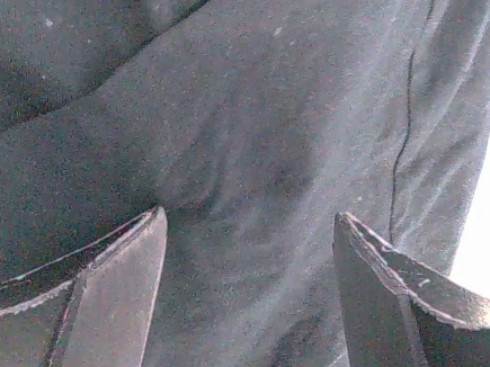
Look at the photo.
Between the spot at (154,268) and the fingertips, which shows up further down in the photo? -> The spot at (154,268)
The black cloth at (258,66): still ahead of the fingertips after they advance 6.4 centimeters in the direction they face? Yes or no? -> No
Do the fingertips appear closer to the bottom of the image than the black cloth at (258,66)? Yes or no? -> Yes
